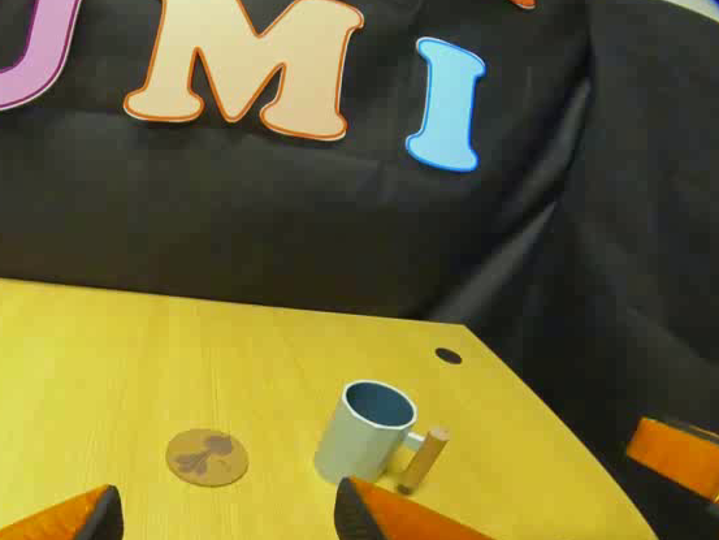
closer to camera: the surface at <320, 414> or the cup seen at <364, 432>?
The cup seen at <364, 432>.
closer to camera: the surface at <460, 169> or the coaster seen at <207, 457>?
The coaster seen at <207, 457>.
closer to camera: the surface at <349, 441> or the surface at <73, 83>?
The surface at <349, 441>.
